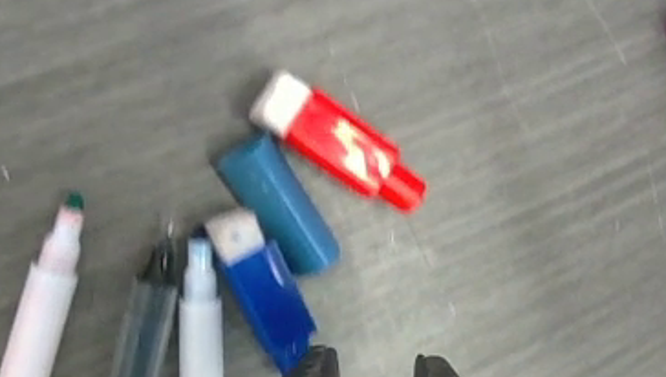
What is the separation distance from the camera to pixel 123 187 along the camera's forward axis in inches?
6.49

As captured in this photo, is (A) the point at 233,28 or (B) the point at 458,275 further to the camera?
(B) the point at 458,275

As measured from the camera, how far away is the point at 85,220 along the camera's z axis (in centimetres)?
16.3

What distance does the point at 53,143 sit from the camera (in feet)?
0.525

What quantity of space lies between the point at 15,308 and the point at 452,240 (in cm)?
9.8

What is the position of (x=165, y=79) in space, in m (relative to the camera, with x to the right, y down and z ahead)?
(-0.034, -0.022, 0.166)

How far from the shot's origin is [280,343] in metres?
0.166

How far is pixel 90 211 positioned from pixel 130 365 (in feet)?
0.105

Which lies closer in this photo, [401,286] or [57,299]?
[57,299]

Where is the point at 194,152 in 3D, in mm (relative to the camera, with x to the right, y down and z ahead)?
(-28, -7, 169)

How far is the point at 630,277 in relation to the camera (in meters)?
0.209

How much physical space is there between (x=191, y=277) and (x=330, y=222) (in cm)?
3.4

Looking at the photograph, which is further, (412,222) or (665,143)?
(665,143)

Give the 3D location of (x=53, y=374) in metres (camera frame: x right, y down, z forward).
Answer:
(-0.057, 0.038, 0.163)

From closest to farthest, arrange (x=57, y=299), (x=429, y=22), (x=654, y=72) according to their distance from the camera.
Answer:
(x=57, y=299) → (x=429, y=22) → (x=654, y=72)

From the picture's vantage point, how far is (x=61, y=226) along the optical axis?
0.156 metres

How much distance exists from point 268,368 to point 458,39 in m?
0.087

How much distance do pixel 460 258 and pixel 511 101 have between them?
0.131 ft

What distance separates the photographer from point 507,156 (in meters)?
0.193

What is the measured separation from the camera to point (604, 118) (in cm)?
20.1

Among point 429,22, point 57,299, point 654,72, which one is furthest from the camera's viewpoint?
point 654,72

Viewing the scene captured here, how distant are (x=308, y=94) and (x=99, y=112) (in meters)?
0.041

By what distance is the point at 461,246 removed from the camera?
19.1 centimetres
